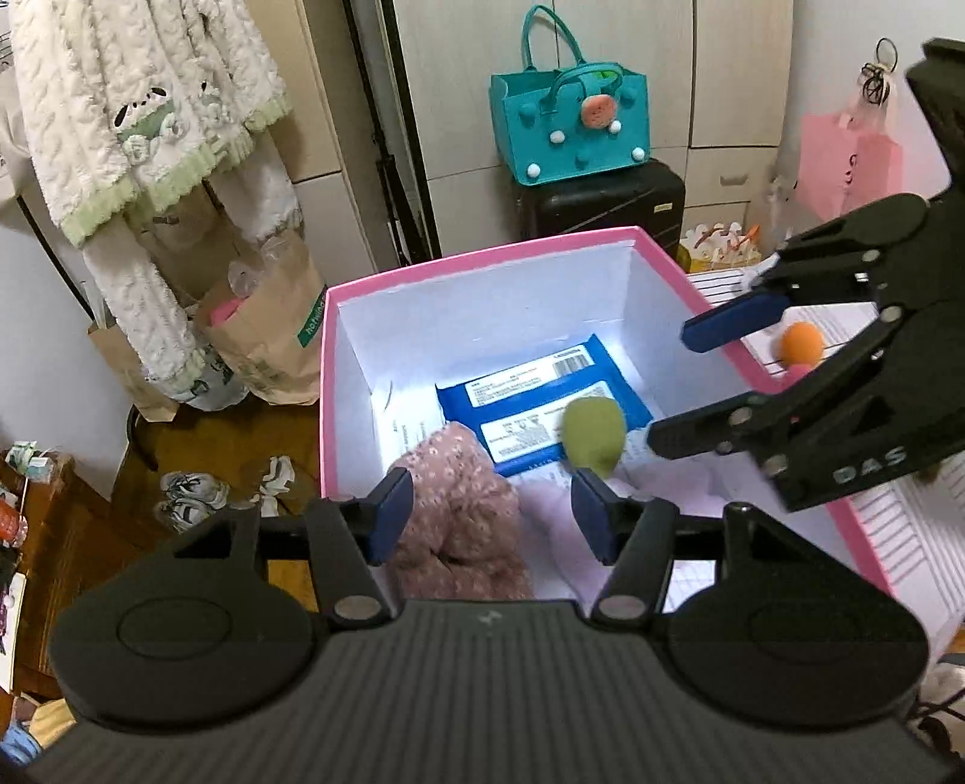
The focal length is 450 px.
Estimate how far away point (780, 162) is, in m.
1.012
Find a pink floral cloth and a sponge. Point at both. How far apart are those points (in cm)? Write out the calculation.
Pink floral cloth: at (457, 543), depth ≈ 22.2 cm
Sponge: at (594, 426), depth ≈ 25.4 cm
Offset across the image ≈ 9.7 cm
Depth offset = 25.4 - 22.2 = 3.2 cm
Distance = sqrt(offset across the image^2 + depth offset^2) = sqrt(9.7^2 + 3.2^2) = 10.2 cm
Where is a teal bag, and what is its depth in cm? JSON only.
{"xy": [578, 120], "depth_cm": 73.2}
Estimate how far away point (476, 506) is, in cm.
22.8
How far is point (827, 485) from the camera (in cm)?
9.5
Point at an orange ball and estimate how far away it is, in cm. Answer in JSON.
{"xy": [802, 341], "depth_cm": 29.7}
